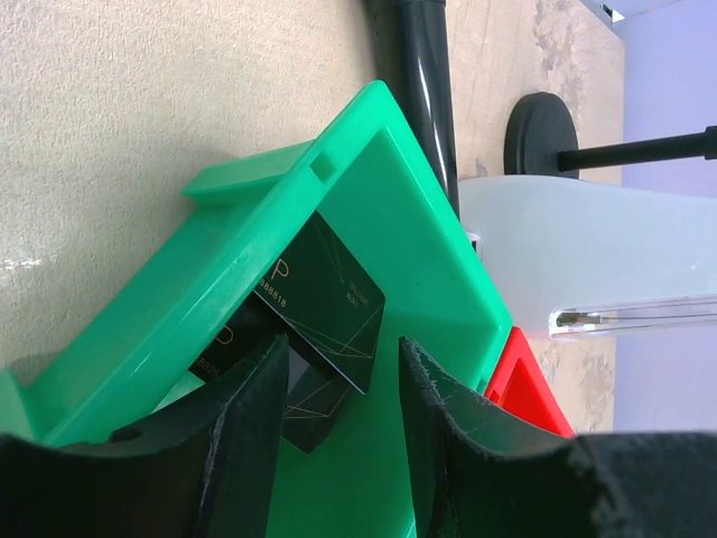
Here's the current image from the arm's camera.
Pick the farther one: the point at (258, 55) or the point at (670, 414). Reply in plain English.
Farther: the point at (670, 414)
how far away is the point at (115, 50) from the camera in this shot
Answer in m. Reply in plain English.
It's about 0.146 metres away.
camera to the point at (688, 136) distance pls
Answer in m. Reply in plain English.
0.295 metres.
Of the point at (614, 101) and the point at (640, 284), which has the smaller depth? Reply in plain English.
Looks like the point at (640, 284).
how far is it the point at (115, 50) to the point at (640, 284)
Answer in m. Reply in plain English.
Somewhere around 0.244 metres.
Estimate the camera's range to the point at (379, 249). Answer in m. Reply in plain English.
Estimated at 0.178 metres.
Distance between the point at (688, 136) and the point at (379, 249) please
Answer in m. Reply in plain English.
I'd say 0.258 metres.
